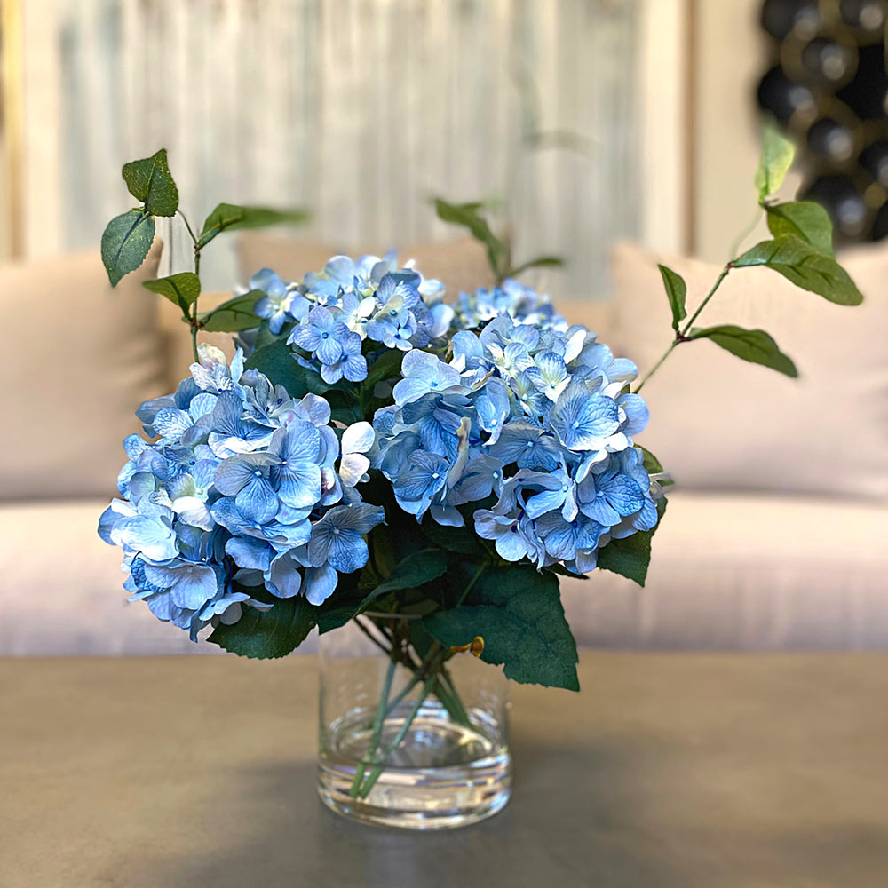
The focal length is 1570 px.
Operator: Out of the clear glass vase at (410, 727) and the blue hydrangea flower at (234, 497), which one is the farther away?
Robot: the clear glass vase
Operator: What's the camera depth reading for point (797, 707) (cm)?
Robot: roughly 131.5 cm
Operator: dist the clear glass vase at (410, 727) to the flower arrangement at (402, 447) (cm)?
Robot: roughly 24.7 cm
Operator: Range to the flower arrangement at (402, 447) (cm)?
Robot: roughly 92.3 cm
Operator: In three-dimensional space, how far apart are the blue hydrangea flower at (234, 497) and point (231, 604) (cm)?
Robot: roughly 6.9 cm
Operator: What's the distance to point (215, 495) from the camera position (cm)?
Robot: roughly 89.8 cm
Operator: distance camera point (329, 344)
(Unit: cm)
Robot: roughly 96.0 cm
